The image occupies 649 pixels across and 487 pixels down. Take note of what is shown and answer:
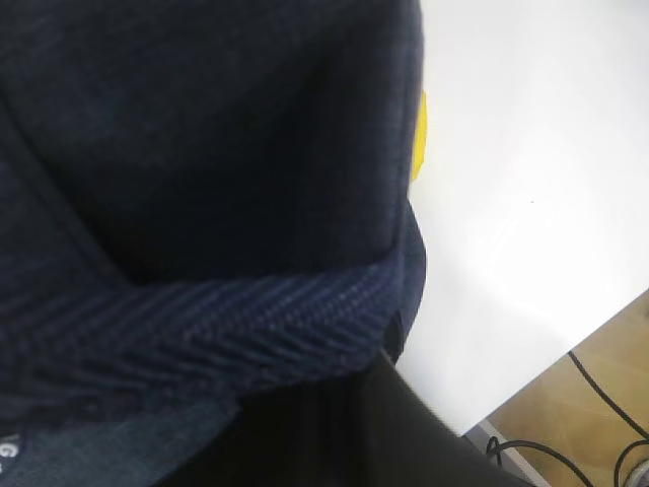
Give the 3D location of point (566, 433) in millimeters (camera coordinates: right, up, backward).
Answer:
(640, -547, -1333)

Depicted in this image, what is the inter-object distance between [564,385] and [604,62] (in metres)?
1.165

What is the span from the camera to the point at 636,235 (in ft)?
1.337

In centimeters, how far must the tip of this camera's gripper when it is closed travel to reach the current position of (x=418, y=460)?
5.5

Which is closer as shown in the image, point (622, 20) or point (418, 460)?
point (418, 460)

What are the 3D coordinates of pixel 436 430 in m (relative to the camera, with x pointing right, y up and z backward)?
(0.017, -0.030, -0.075)

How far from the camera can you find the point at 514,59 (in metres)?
0.371

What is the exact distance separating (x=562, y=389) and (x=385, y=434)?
1464 millimetres

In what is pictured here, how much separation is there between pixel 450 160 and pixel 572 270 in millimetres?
133

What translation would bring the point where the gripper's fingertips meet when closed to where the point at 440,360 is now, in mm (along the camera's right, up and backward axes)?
(76, -55, -220)

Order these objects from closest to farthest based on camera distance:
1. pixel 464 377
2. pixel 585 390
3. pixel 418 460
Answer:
1. pixel 418 460
2. pixel 464 377
3. pixel 585 390

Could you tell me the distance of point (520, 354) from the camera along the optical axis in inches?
14.33

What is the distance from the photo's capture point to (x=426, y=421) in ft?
0.253

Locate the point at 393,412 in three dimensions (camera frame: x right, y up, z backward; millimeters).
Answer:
(11, -29, -80)

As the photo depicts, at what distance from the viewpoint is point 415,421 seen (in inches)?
3.03

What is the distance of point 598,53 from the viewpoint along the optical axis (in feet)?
1.310

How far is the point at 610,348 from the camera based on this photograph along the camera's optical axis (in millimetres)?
1403

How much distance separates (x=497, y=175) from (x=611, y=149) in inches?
4.46

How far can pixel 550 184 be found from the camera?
0.379 m

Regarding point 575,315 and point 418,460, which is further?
point 575,315

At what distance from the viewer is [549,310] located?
0.374 metres

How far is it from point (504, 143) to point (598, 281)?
13.5cm

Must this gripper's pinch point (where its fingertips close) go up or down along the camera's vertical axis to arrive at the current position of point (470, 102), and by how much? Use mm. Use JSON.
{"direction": "up", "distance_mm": 123}

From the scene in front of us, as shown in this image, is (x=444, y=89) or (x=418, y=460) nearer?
(x=418, y=460)

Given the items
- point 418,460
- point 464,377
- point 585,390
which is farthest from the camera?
point 585,390

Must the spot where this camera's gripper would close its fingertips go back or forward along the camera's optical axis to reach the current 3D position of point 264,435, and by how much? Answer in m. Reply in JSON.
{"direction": "back", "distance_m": 0.047}

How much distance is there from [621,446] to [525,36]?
4.716 feet
